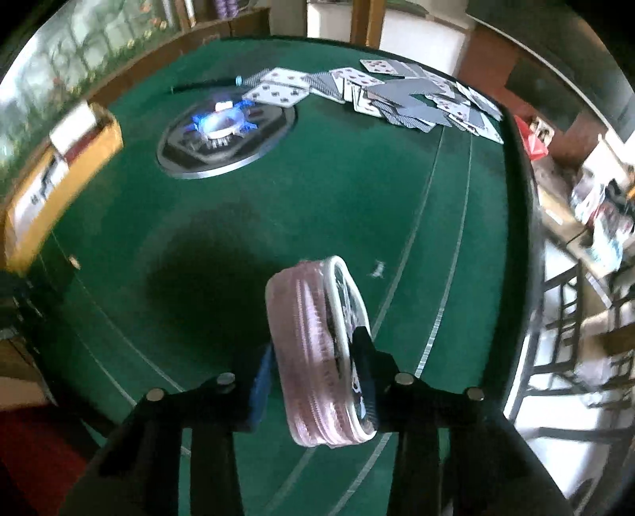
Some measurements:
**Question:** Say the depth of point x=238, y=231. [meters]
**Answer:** 0.204 meters

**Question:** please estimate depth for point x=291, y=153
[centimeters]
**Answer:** 24.0 centimeters

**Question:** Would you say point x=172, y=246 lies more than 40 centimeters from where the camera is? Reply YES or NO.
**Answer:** NO

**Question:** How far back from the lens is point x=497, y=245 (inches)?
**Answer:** 8.0 inches

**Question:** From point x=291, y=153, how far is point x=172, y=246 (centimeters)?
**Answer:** 15.3 centimeters

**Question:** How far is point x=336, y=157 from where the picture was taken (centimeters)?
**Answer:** 23.8 centimeters

